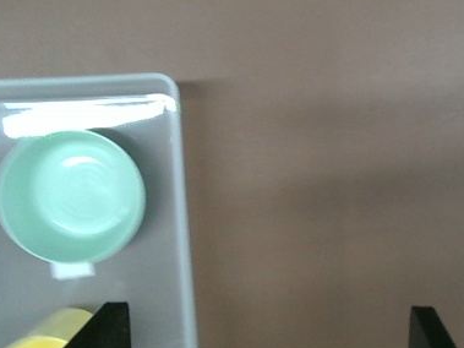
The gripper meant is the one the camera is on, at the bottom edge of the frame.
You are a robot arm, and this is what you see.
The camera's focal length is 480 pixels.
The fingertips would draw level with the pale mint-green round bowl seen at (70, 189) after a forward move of 28.9 centimeters.
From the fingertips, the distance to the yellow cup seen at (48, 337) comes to 30.5 centimeters.
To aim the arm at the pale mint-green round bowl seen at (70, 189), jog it 21.1 centimeters left and 0.1 centimeters up.
